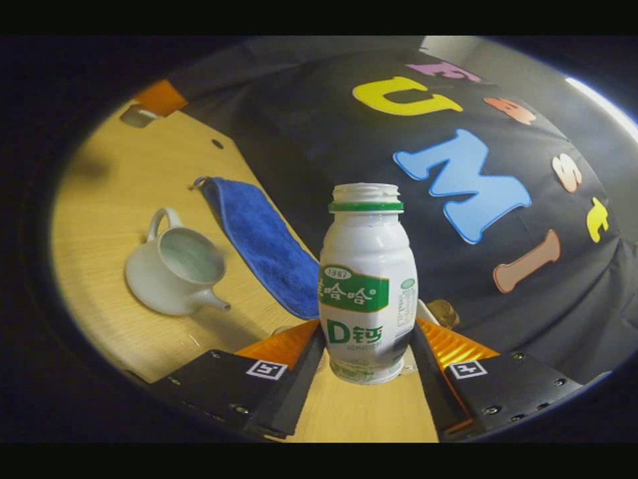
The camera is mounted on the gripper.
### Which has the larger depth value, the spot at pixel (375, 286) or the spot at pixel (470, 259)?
The spot at pixel (470, 259).

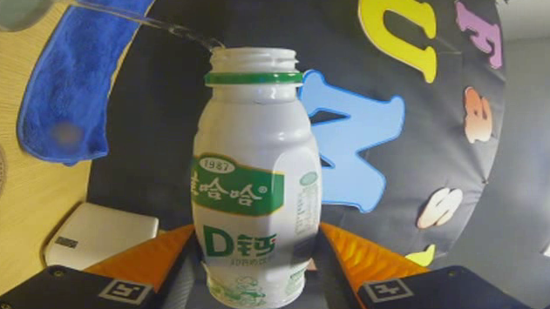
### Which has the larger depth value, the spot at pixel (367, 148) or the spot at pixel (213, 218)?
The spot at pixel (367, 148).

